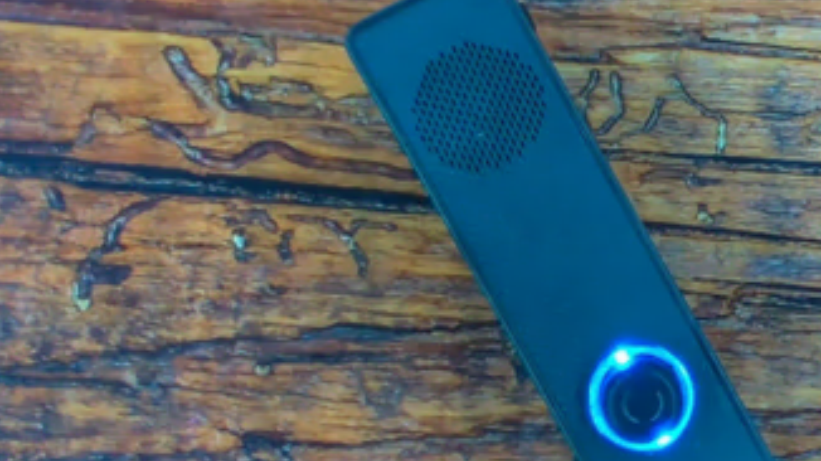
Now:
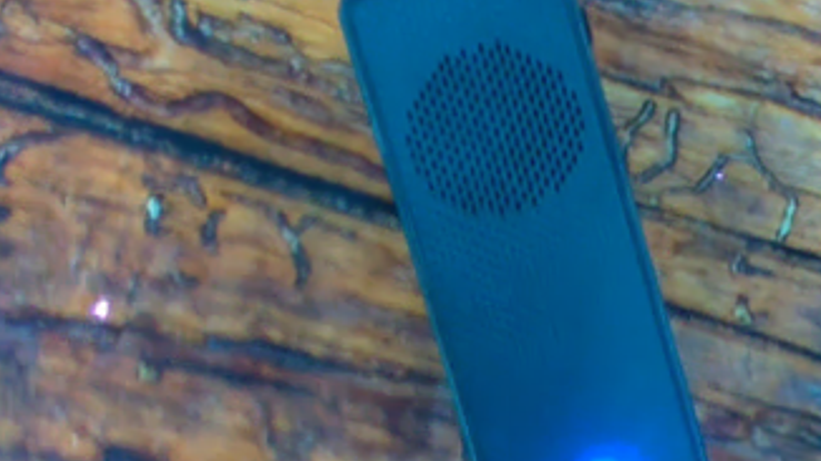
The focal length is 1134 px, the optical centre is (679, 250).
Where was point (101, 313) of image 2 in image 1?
[216, 331]
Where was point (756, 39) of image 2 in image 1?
[664, 3]
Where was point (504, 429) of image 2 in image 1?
[537, 326]
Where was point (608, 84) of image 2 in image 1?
[559, 64]
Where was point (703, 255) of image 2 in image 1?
[663, 178]
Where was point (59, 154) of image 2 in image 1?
[158, 217]
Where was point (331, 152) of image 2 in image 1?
[362, 166]
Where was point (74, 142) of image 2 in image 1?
[167, 204]
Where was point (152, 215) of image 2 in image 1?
[238, 246]
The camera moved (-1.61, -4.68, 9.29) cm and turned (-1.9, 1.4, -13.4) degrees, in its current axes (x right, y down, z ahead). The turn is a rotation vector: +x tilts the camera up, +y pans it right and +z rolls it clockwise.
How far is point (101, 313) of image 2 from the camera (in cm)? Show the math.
In image 1: (216, 331)
Lens distortion: small
With the camera's turn undone = (216, 331) rotated by (1.9, -1.4, 13.4) degrees = (182, 180)
Disparity in y = 180 - 313 = -133 px
Pixels from centre = 180 - 250 = -70 px
Depth = (focal length * move down - pixels from centre * move ahead) / disparity = (1134 * (-4.68) - (-70) * 9.29) / (-133) = (-5307.12 - (-650.3)) / (-133) = -4656.82 / (-133) = 35.0 cm
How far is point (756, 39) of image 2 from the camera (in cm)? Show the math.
In image 1: (664, 3)
Lens distortion: small
With the camera's turn undone = (664, 3) rotated by (1.9, -1.4, 13.4) degrees = (699, -36)
Disparity in y = -36 - 39 = -75 px
Pixels from centre = -36 - 250 = -286 px
Depth = (focal length * move down - pixels from centre * move ahead) / disparity = (1134 * (-4.68) - (-286) * 9.29) / (-75) = (-5307.12 - (-2656.94)) / (-75) = -2650.18 / (-75) = 35.3 cm
